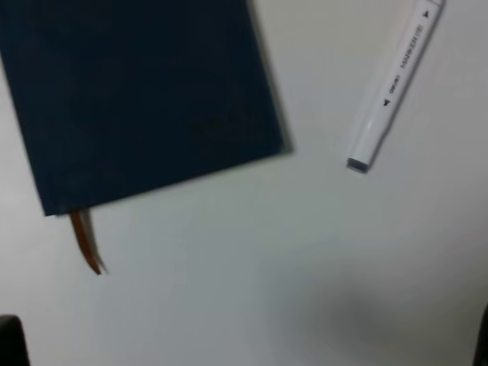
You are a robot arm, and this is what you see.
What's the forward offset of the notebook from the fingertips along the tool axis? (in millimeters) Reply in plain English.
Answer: The gripper's remaining advance to be level with the notebook is 234 mm.
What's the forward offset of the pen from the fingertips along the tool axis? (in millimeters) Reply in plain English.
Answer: The gripper's remaining advance to be level with the pen is 260 mm.
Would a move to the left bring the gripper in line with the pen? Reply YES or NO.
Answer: NO
